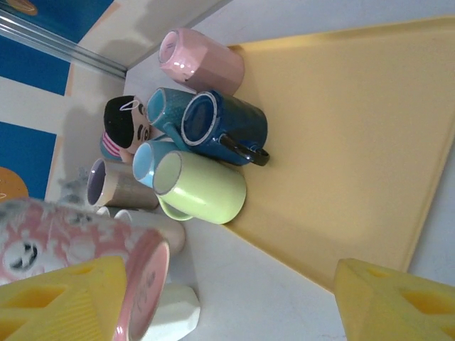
Treating the image as a 2D array with row 0 at the bottom, is the navy mug at [223, 128] in a higher-numbered row than the pink mug at [29, 241]? -> Yes.
Suppose I rotate this shot 90° counterclockwise to make it portrait. Will the navy mug at [223, 128] sit higher or lower in the frame than the pink mug at [29, 241]? -> Higher.
To decrease the gap between the navy mug at [223, 128] and the pink mug at [29, 241] by moving only the navy mug at [223, 128], do I sweep it left or right in the image? -> Left.
Sorting objects by depth in ascending order, with depth measured from the camera, which comes last, the navy mug at [223, 128] or the pink mug at [29, 241]? -> The navy mug.
